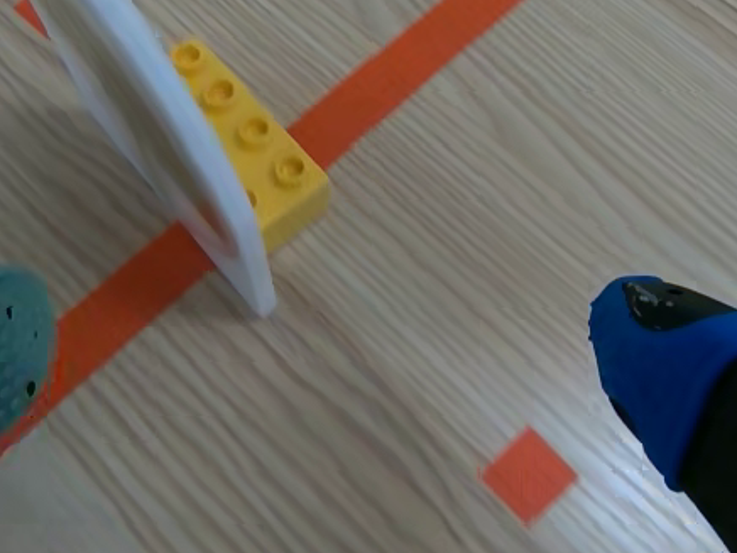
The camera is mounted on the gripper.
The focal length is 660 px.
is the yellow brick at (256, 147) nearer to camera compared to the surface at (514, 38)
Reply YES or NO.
YES.
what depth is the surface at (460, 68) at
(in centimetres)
22.0 cm.
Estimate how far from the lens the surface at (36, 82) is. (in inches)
8.6 in.
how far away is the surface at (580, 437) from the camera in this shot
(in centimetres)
18.2 cm.
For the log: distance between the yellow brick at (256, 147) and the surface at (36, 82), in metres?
0.091 m.
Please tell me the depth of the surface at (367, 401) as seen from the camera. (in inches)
7.3 in.
